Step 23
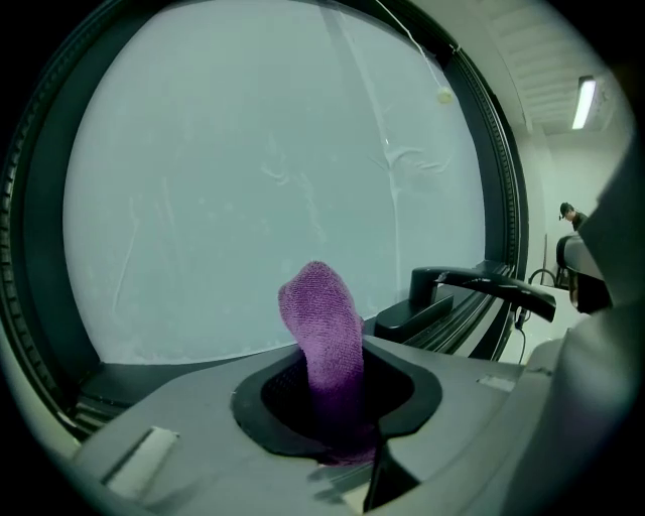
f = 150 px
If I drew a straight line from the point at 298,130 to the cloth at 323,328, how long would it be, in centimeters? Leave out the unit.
16.0
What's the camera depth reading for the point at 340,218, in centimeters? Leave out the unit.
14.1
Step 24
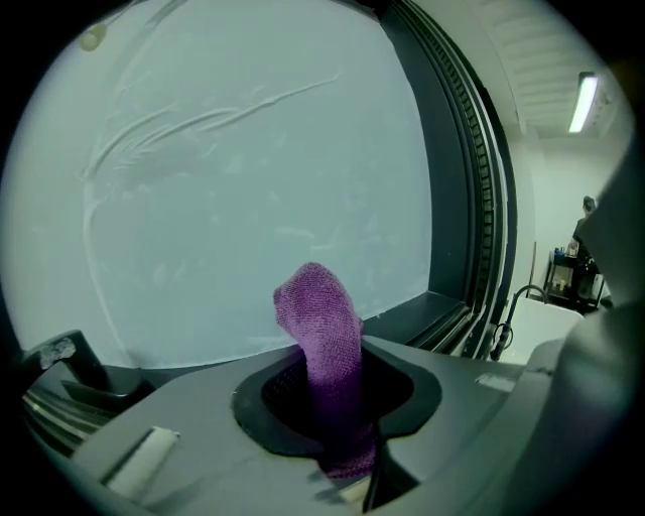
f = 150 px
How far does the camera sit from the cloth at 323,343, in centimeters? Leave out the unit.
7.6
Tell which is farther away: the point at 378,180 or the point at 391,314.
point at 391,314
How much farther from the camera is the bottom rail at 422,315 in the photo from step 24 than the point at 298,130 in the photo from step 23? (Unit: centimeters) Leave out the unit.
4.5
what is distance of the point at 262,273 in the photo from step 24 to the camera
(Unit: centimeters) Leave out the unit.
10.8
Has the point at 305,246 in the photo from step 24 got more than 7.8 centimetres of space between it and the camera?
yes
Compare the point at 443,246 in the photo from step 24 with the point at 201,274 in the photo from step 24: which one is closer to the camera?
point at 201,274 in the photo from step 24
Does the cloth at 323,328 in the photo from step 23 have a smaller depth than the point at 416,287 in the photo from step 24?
yes
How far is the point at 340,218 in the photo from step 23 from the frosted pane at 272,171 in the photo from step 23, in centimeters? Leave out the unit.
7.4
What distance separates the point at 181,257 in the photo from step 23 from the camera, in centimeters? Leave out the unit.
9.6
